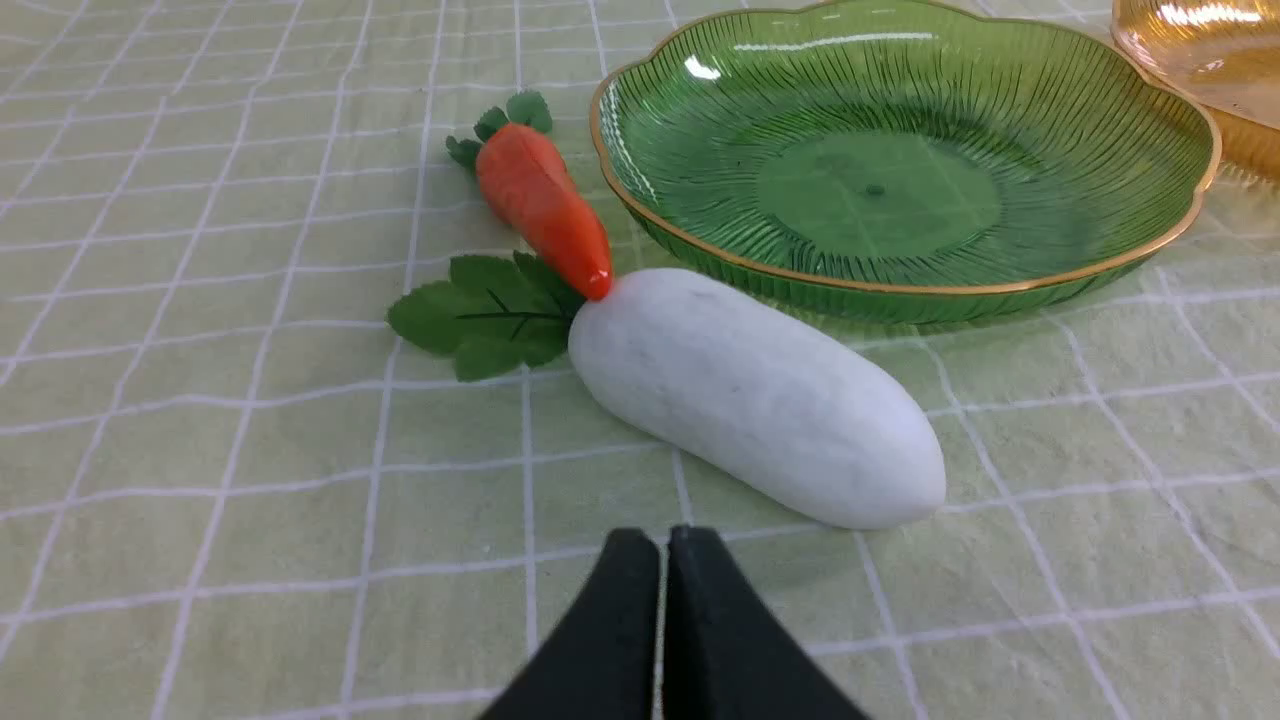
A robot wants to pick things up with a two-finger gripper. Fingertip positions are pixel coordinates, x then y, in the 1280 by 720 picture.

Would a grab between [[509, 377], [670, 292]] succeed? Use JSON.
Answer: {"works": true}

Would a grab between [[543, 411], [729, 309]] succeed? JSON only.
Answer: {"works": true}

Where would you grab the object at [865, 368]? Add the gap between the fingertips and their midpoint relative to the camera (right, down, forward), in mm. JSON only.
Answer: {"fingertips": [[512, 363], [648, 266]], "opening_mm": 69, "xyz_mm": [-21, -21, 315]}

